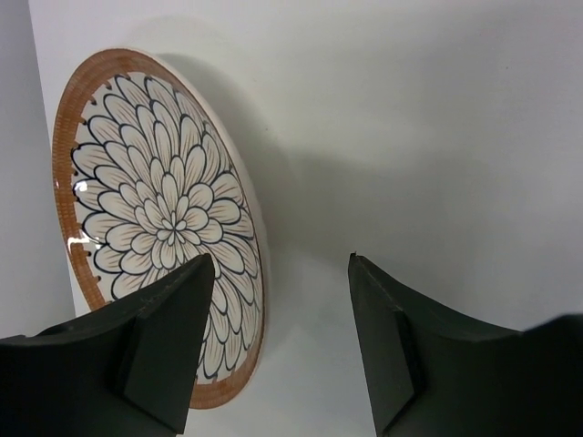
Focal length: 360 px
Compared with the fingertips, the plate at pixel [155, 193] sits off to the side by 8.0 cm to the left.
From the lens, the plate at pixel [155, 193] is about 22.3 cm away.
